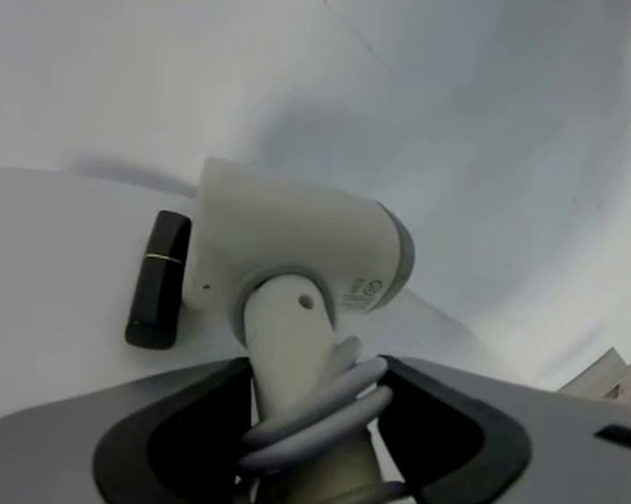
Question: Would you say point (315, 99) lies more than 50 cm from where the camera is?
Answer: No

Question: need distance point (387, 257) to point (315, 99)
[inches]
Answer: It comes to 6.5 in.

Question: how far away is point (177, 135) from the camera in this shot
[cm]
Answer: Its depth is about 21.5 cm.

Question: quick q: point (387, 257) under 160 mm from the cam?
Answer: Yes

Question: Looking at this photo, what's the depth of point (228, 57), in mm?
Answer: I'd estimate 183 mm.

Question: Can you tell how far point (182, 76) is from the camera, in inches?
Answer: Approximately 7.4 in.

